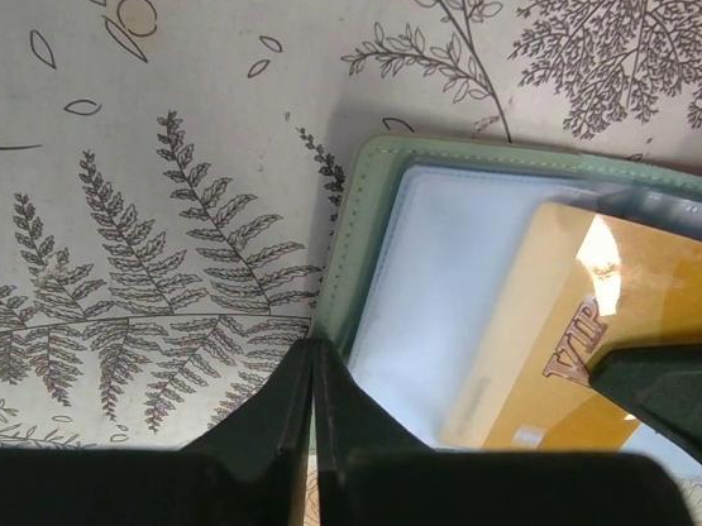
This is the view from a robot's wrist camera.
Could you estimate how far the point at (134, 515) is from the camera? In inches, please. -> 1.2 inches
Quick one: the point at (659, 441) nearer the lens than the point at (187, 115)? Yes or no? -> no
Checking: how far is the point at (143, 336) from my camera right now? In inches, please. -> 5.4 inches
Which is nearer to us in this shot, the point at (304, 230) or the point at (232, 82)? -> the point at (232, 82)
